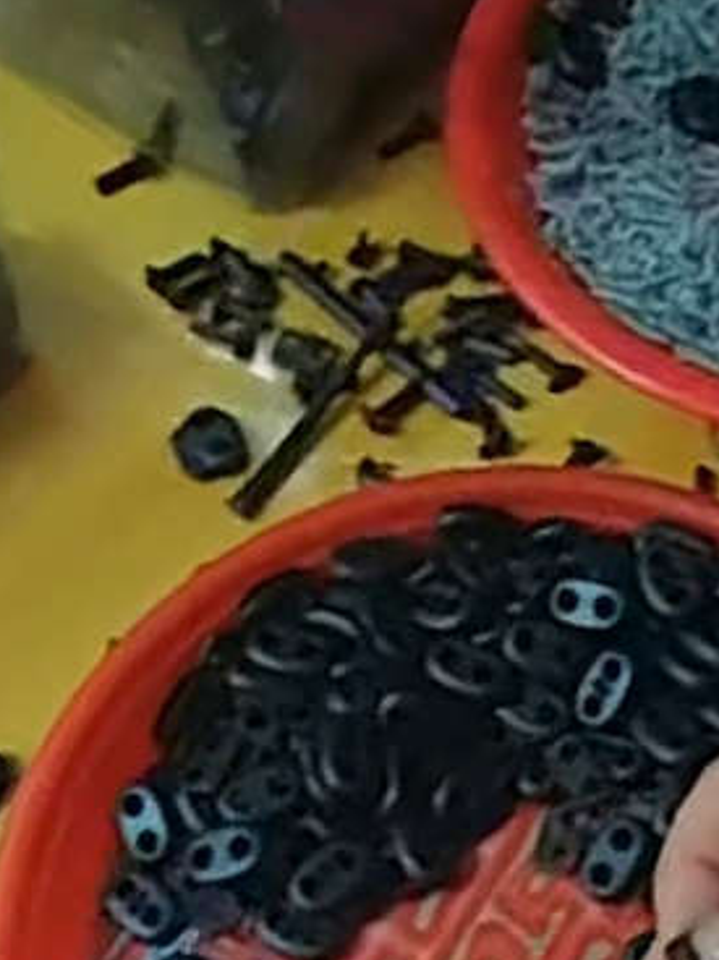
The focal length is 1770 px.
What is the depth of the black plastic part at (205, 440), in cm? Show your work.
Edge pixels: (169, 444), (250, 445)
True size ≈ 2.2 cm
Size in the image = √((250 - 169)² + (445 - 444)²) = 81 px
Depth = focal length · true size / size in the image = 1770 · 2.2 / 81 = 48.1 cm
